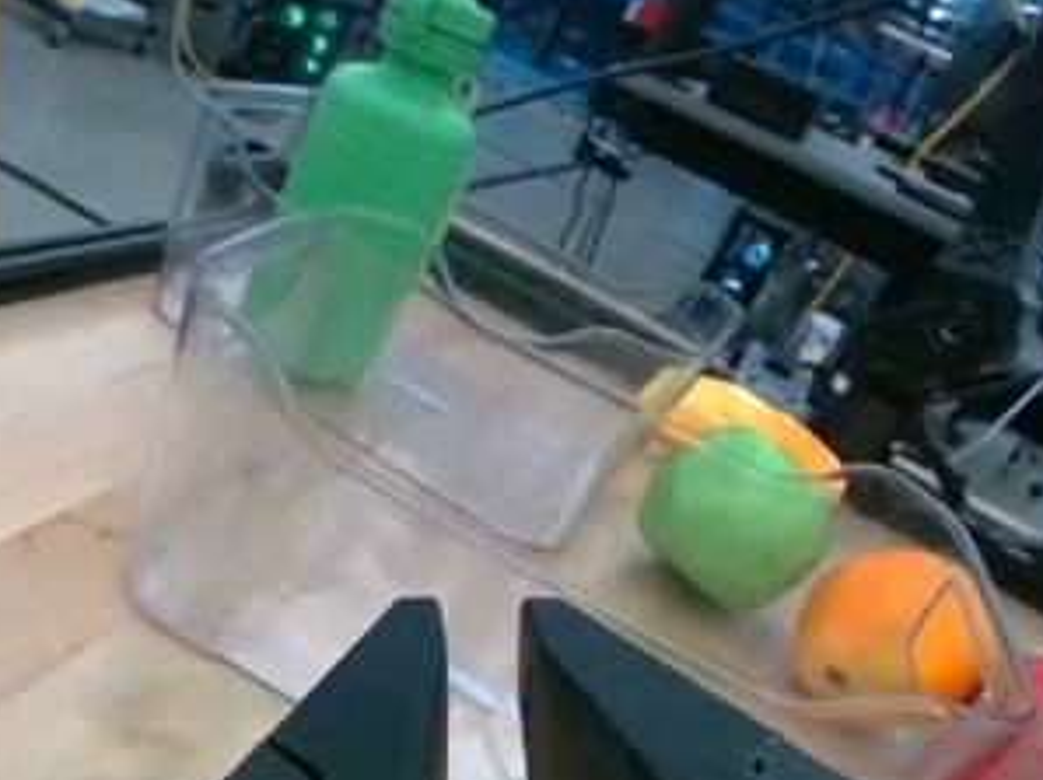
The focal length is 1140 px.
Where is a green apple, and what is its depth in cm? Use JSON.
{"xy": [733, 512], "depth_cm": 47.7}
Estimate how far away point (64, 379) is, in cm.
46.8
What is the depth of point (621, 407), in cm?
48.6
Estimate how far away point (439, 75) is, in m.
0.493
